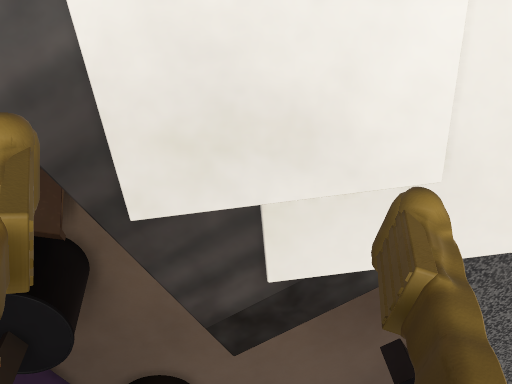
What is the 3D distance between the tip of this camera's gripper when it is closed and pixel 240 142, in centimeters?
10.4

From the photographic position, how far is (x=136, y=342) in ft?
4.70

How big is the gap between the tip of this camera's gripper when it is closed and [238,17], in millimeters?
105

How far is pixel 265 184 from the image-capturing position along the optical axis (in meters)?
0.25

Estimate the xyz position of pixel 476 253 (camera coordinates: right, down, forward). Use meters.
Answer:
(0.144, 0.040, 0.295)

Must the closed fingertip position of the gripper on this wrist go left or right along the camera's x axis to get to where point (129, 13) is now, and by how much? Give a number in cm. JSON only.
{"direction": "left", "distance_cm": 4.6}

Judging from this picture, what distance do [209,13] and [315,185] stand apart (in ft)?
0.35

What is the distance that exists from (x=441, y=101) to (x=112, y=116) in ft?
0.55

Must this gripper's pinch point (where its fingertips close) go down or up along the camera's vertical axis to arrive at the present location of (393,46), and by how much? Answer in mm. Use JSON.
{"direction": "up", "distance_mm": 70}

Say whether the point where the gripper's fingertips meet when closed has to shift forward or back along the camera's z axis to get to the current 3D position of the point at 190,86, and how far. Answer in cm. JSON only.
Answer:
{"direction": "forward", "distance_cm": 8.3}

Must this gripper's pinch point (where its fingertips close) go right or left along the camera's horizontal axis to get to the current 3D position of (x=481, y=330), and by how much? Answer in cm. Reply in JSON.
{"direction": "right", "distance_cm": 5.8}

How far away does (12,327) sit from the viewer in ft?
3.33

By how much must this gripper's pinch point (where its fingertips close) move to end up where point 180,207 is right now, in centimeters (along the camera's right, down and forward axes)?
(-3.3, 0.8, 11.9)

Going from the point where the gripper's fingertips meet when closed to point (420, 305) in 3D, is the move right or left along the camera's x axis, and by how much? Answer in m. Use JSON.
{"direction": "right", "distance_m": 0.049}

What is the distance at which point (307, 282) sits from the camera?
0.983 feet

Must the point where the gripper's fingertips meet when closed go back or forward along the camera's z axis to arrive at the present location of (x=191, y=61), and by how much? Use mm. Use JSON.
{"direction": "forward", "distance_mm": 77}

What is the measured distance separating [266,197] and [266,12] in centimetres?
9.9

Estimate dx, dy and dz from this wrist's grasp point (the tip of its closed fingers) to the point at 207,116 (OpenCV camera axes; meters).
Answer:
(-0.015, -0.038, 0.092)

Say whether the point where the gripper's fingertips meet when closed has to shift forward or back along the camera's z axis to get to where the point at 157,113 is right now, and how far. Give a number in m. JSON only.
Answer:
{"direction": "forward", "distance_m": 0.089}

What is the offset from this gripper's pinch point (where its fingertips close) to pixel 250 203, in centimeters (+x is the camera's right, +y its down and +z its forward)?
(0.6, 0.6, 12.1)
